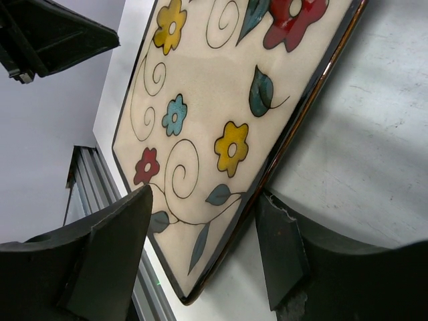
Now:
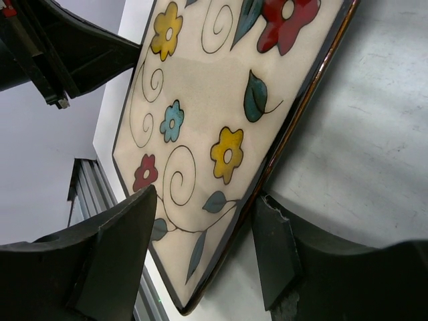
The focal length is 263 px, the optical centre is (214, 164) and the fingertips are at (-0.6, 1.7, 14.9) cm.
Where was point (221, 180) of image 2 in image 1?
[225, 174]
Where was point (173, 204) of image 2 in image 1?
[175, 197]
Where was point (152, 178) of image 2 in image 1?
[153, 172]
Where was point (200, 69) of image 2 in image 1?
[205, 64]
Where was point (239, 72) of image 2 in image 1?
[245, 67]
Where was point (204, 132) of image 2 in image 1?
[208, 126]
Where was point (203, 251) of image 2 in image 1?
[206, 243]
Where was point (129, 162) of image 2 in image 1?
[129, 155]
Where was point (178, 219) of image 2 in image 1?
[180, 211]
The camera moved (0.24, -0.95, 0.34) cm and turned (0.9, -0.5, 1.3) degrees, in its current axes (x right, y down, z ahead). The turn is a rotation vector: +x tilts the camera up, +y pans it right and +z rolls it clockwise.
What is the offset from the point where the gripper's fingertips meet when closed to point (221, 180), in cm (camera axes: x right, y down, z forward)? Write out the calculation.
Same point in image 1: (225, 174)
Lens distortion: small
With the camera's turn undone = (225, 174) rotated by (-0.9, 0.5, -1.3) degrees = (228, 178)
Shift in x = 228 - 221 = 7 px, too small to triangulate
Depth ~ 15.8 cm
Right of the camera = (x - centre x) * depth / focal length = (221 - 214) * 15.8 / 263 = 0.4 cm
Down from the camera = (y - centre y) * depth / focal length = (180 - 164) * 15.8 / 263 = 1.0 cm
Offset = (right, down, depth) - fingertips = (0.4, 1.0, 15.8) - (-0.6, 1.7, 14.9) = (1.0, -0.7, 0.9) cm
Would the fingertips close on that exact spot? maybe
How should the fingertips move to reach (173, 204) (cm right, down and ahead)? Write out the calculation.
Same point in image 1: (175, 197)
Lens distortion: small
With the camera's turn undone = (175, 197) rotated by (-0.9, 0.5, -1.3) degrees = (178, 202)
Shift in x = 178 - 173 = 5 px, too small to triangulate
Depth ~ 20.0 cm
Right of the camera = (x - centre x) * depth / focal length = (173 - 214) * 20.0 / 263 = -3.1 cm
Down from the camera = (y - centre y) * depth / focal length = (204 - 164) * 20.0 / 263 = 3.0 cm
Offset = (right, down, depth) - fingertips = (-3.1, 3.0, 20.0) - (-0.6, 1.7, 14.9) = (-2.5, 1.3, 5.1) cm
Would the fingertips close on that exact spot? no
